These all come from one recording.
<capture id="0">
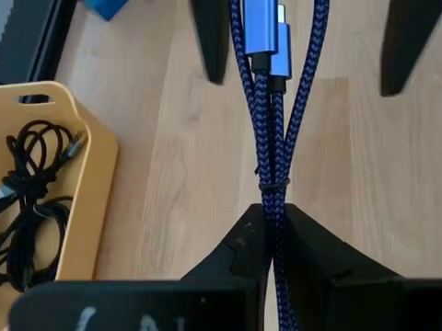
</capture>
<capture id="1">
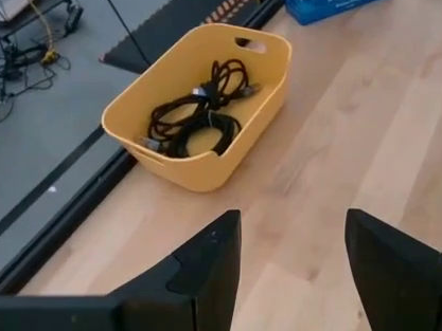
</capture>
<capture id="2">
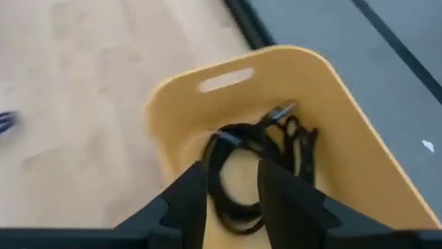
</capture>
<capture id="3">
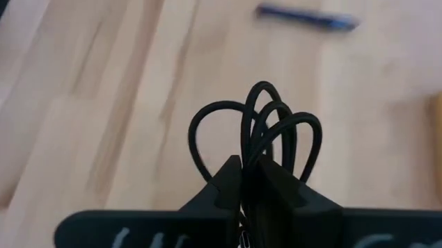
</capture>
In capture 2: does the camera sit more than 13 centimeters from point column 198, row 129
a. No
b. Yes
b
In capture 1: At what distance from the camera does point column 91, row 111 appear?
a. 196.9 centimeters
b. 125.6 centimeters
a
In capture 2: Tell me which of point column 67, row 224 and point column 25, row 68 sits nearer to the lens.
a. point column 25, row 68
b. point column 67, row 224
b
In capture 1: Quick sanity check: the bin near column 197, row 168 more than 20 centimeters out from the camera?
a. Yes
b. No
a
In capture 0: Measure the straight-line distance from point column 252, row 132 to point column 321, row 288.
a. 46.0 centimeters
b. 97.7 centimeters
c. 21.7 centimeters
c
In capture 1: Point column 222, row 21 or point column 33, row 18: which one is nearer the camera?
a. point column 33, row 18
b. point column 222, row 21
b
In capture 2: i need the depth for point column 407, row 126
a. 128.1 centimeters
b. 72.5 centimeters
a
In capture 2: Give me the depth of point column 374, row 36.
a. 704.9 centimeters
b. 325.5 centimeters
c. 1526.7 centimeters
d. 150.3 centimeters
d
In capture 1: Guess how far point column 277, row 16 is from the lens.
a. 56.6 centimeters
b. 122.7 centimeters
a
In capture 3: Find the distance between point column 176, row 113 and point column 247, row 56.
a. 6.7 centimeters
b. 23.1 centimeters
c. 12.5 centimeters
c
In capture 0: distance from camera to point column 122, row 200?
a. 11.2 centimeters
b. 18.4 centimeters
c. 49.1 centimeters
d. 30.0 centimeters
d
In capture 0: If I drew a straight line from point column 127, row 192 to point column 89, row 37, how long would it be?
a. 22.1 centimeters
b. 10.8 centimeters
a
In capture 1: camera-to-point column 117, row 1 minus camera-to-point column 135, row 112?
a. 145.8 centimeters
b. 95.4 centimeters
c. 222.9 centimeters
c
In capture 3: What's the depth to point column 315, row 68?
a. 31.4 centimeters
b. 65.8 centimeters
a
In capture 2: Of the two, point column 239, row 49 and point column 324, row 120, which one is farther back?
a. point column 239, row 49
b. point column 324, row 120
a
